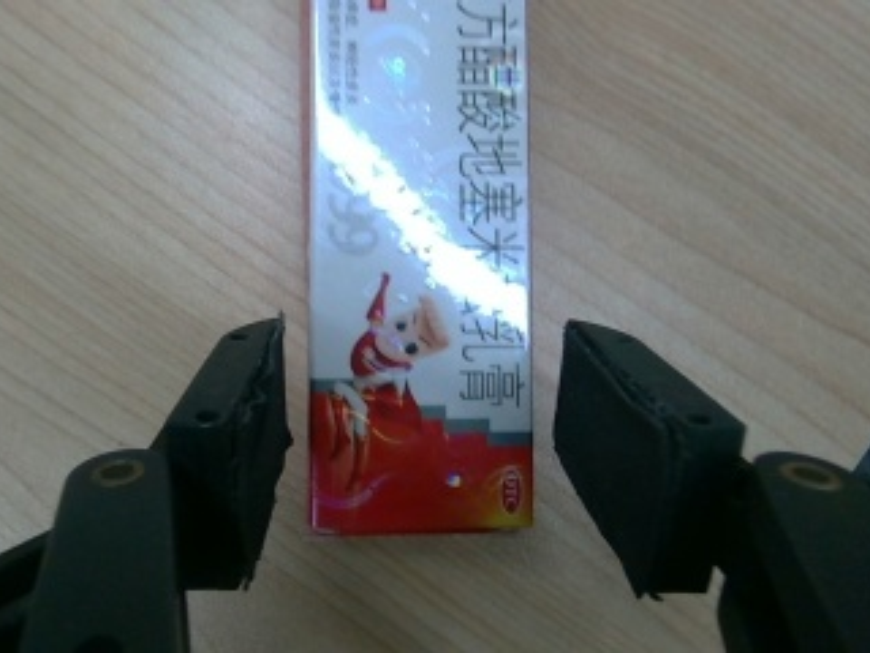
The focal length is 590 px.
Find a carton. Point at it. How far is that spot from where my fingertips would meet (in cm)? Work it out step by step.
Where the fingertips would meet: at (418, 360), depth: about 11.2 cm
Carton: at (422, 273), depth: about 9.1 cm
Forward = object depth - fingertip depth = 9.1 - 11.2 = -2.1 cm
Right of the fingertips: about -0.1 cm
Down from the fingertips: about -1.5 cm
Distance = sqrt(forward^2 + right^2 + down^2) = sqrt((-2.1)^2 + (-0.1)^2 + (-1.5)^2) = 2.6 cm
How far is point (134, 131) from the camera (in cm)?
13.0
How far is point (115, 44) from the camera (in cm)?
13.0
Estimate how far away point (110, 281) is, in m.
0.13
